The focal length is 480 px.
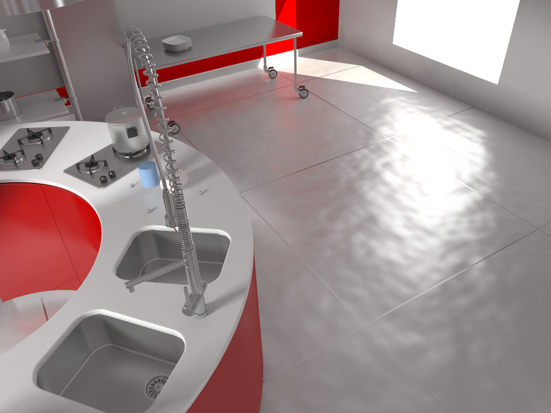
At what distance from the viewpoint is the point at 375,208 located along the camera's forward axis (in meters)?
3.47

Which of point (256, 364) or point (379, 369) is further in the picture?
point (379, 369)

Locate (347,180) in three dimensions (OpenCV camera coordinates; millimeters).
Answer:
(571, -206, 3762)

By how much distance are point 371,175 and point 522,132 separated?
1.57 metres

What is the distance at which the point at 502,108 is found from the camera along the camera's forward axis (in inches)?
174

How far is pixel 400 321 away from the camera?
8.69ft

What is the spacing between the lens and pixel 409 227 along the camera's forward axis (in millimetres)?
3281

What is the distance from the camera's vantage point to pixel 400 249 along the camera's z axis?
3.11 metres

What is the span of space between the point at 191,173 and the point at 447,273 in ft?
5.53

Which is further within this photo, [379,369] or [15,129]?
[15,129]

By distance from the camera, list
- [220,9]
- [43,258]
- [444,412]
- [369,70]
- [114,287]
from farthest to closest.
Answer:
[369,70]
[220,9]
[43,258]
[444,412]
[114,287]

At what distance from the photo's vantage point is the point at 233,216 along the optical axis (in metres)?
2.02

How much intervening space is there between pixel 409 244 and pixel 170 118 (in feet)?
8.95

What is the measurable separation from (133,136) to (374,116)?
9.36 ft

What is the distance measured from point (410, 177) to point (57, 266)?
102 inches

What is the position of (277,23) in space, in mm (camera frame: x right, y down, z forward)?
(24, -1842, 4811)

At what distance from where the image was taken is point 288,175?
12.6ft

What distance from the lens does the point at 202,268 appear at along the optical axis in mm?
2047

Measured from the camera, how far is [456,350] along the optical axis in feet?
8.15

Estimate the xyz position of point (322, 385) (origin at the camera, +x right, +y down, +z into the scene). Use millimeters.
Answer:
(229, 884, 2352)

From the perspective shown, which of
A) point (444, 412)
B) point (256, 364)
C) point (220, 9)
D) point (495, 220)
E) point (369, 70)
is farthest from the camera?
point (369, 70)

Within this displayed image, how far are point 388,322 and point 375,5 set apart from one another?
4019 mm

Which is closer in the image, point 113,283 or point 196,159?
point 113,283
